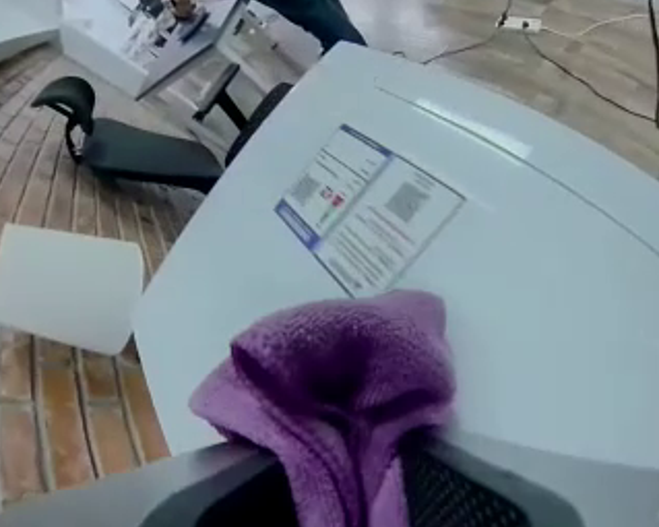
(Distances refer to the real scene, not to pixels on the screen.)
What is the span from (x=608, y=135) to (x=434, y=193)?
1.31 m

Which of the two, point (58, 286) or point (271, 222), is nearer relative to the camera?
point (271, 222)

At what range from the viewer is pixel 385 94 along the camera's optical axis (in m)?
0.17

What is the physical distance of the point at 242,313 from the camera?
17.8 cm

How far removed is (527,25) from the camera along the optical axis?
116.4cm

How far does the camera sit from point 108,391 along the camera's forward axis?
0.37m

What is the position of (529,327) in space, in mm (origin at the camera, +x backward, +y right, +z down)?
(-100, 73, 23)

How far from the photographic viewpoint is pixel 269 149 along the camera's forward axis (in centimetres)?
20.7

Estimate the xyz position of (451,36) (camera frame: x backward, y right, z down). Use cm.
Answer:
(-139.9, 63.6, -122.7)

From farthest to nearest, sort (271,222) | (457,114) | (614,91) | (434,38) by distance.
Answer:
(434,38), (614,91), (271,222), (457,114)

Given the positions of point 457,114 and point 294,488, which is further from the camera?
point 457,114

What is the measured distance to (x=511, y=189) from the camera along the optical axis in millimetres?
116

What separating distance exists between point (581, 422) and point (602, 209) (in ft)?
0.26

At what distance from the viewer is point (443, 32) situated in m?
1.44

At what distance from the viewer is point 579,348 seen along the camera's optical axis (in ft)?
0.29

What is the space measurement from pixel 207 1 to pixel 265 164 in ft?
6.97

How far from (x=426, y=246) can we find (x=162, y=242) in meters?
0.84
